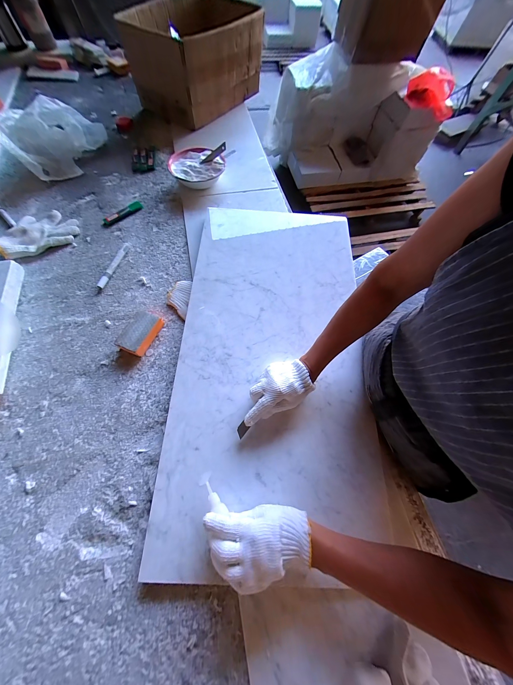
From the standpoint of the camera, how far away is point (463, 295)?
18.6 cm

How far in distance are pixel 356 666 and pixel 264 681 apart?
0.130 metres

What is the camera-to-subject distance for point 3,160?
2.470ft

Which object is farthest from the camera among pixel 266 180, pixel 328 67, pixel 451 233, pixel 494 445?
pixel 328 67

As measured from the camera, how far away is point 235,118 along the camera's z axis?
0.799m

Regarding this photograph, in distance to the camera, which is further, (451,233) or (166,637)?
(166,637)

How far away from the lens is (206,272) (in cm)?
55.3

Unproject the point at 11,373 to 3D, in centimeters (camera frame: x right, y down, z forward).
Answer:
(-50.9, 6.5, 46.8)

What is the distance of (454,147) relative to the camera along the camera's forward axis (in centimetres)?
183.3

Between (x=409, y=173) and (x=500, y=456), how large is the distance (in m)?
2.108

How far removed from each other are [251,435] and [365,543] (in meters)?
0.214

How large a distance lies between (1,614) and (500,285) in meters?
0.728

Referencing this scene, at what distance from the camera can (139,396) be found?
462 millimetres

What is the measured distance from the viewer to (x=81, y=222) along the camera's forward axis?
2.120ft

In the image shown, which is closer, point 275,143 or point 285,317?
point 285,317

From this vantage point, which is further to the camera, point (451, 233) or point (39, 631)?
point (39, 631)

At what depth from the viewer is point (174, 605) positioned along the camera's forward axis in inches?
13.51

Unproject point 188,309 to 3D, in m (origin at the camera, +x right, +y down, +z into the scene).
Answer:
(-0.158, -0.075, 0.519)

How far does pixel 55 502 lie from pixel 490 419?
0.609 metres

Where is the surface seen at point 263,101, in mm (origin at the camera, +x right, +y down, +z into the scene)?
(52, -1807, 1689)

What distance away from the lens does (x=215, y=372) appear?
1.514 ft

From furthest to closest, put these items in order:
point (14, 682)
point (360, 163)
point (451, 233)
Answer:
1. point (360, 163)
2. point (14, 682)
3. point (451, 233)

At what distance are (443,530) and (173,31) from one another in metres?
2.305
